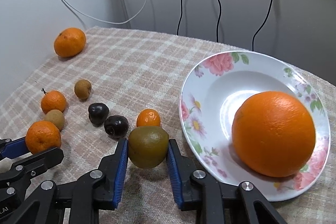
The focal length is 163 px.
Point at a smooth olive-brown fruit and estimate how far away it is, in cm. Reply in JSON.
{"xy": [148, 147], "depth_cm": 10.5}
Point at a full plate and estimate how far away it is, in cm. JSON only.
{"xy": [200, 82], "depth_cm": 16.1}
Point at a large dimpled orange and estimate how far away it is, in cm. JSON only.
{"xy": [274, 133], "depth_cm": 7.7}
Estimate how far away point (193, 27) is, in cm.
43.6
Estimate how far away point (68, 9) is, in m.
0.336
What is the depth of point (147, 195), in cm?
11.8
